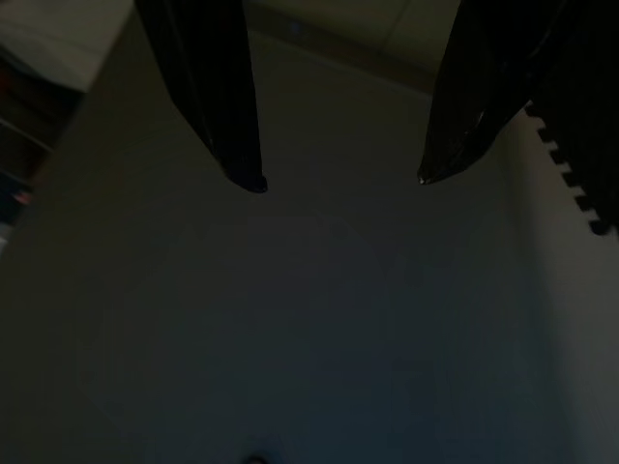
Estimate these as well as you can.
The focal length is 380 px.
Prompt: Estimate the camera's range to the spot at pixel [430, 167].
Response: approximately 0.110 meters

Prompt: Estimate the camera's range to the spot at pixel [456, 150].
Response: approximately 0.090 meters

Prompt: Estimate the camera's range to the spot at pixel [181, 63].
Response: approximately 0.068 meters

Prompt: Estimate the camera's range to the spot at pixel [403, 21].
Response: approximately 0.846 meters

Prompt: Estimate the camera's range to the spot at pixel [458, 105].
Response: approximately 0.087 meters

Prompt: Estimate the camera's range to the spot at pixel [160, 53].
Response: approximately 0.068 meters

